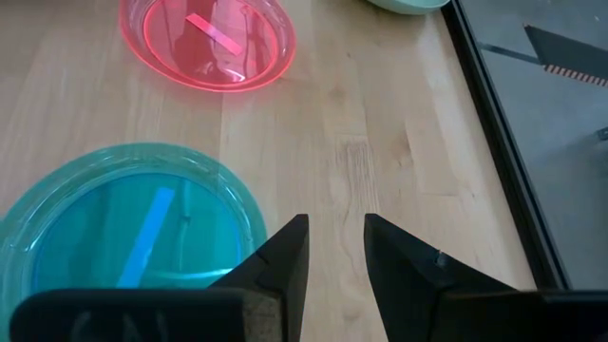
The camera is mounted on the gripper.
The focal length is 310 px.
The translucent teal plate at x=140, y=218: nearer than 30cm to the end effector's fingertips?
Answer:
yes
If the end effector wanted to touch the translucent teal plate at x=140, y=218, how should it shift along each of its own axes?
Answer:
left by 12.4cm, then down by 4.7cm, then forward by 9.0cm
